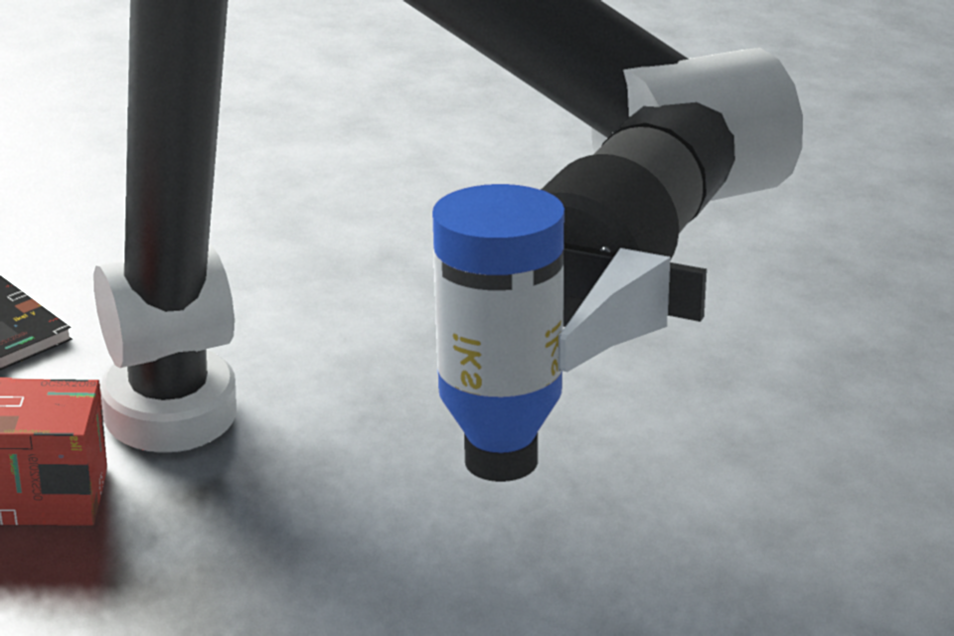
Q: I'd like the distance from the camera to point (105,463). Tell me briefly.
A: About 110.1 centimeters.
Q: what depth is point (29,466) at
Answer in a sentence.
A: That's 102.7 centimeters.
Q: Can you tell how far point (106,76) is from the camera? Tell me briefly.
A: 165.7 centimeters, roughly.
Q: please estimate depth for the bottle seen at (499,320)
Answer in a sentence.
A: It's 57.7 centimeters away.
Q: distance camera point (909,60)
Answer in a sentence.
A: Its depth is about 181.4 centimeters.
Q: What is the distance between the camera and point (913,564)? Tell me briefly.
A: Roughly 107.0 centimeters from the viewpoint.
